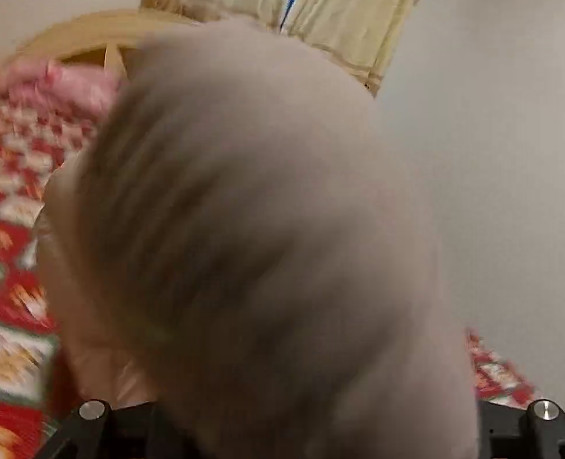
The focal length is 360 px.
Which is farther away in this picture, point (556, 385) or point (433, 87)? point (433, 87)
